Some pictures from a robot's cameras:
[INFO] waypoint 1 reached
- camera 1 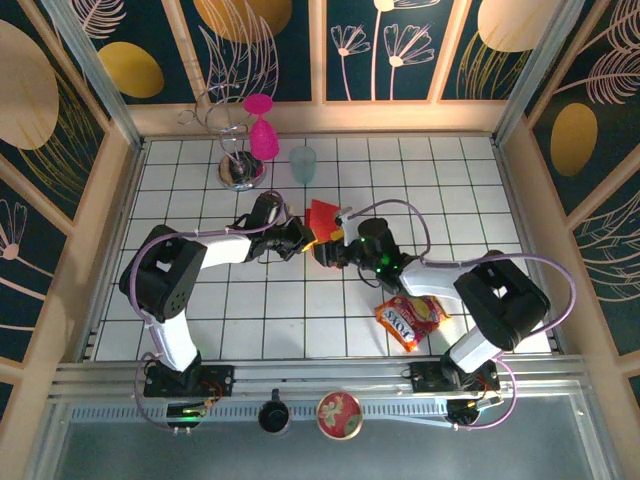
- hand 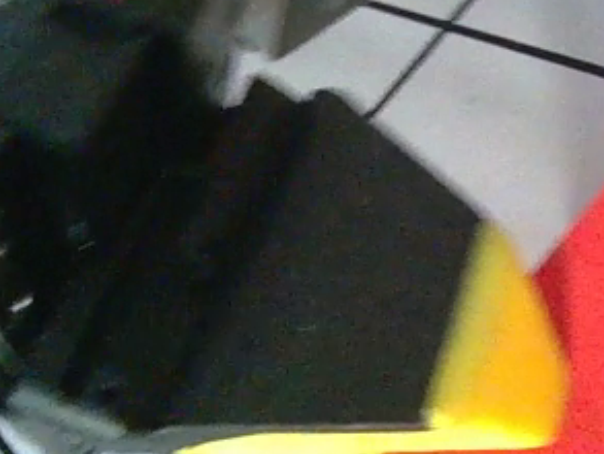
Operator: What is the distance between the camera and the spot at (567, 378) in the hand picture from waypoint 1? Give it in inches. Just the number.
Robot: 5.7
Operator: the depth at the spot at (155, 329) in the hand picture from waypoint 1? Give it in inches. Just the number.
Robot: 4.7
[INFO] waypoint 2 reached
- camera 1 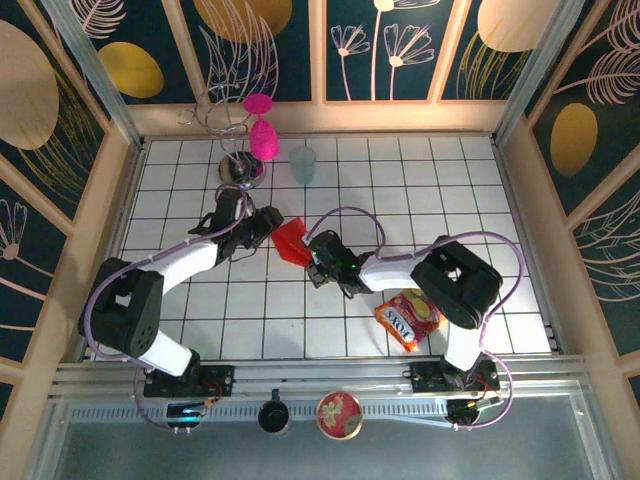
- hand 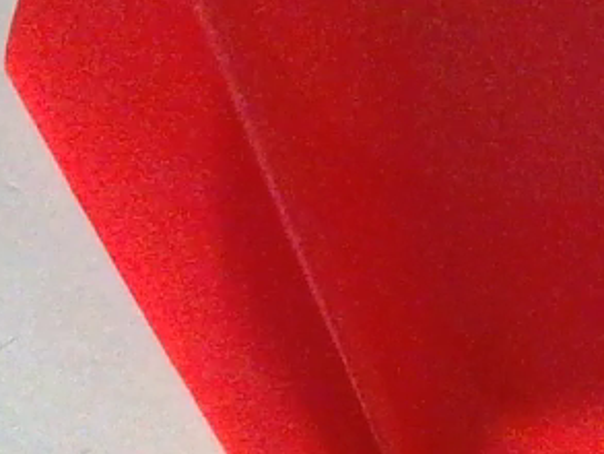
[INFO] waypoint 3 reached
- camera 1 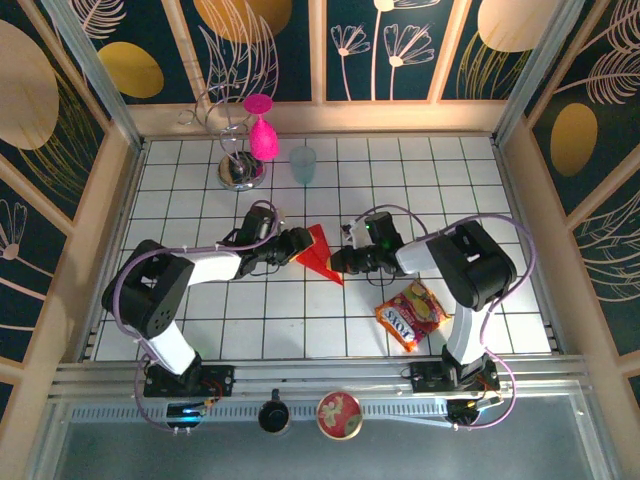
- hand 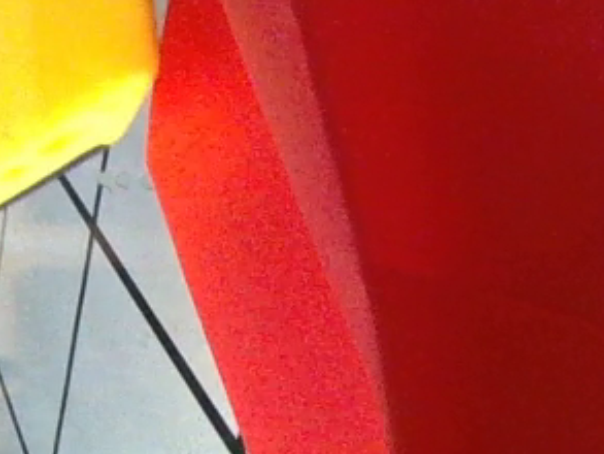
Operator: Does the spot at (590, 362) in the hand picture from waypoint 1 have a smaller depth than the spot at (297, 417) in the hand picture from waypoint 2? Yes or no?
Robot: no
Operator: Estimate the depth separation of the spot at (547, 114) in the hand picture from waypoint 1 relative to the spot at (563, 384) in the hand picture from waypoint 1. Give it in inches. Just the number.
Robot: 3.8
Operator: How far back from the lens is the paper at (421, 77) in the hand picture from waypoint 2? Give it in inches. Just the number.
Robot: 4.2
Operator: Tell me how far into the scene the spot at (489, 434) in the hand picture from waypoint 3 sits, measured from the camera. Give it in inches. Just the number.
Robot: 3.6
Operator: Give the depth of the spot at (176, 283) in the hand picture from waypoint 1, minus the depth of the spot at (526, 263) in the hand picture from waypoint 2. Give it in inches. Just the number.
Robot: 0.8
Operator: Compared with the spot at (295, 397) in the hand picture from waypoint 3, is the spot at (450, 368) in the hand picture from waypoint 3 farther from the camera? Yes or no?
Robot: no
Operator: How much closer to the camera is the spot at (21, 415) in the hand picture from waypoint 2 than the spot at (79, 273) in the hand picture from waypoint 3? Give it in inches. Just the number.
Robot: 5.2
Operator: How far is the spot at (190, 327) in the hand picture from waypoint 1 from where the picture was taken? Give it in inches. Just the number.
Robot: 4.7
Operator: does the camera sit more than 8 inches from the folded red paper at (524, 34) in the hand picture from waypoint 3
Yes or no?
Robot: no
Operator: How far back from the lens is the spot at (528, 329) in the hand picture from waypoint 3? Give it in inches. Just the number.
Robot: 3.6
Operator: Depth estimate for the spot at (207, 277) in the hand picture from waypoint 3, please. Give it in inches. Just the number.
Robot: 6.1
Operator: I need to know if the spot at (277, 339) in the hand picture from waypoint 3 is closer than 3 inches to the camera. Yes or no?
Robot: no
